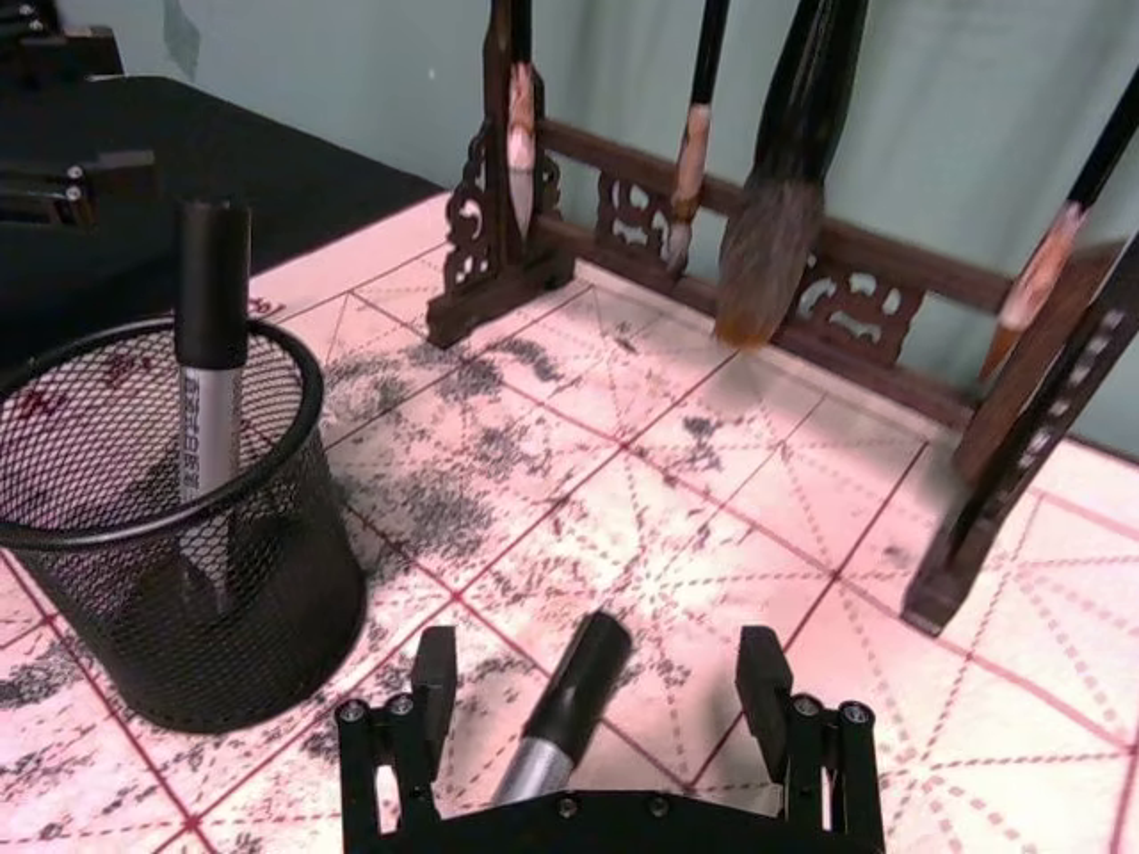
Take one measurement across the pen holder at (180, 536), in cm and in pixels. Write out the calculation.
True span ~ 12.5 cm
Edge pixels: (131, 324), (217, 730)
Span in pixels = sqrt((217 - 131)**2 + (730 - 324)**2) = 415 px
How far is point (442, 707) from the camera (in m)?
0.142
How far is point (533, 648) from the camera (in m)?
0.239
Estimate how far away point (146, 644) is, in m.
0.182
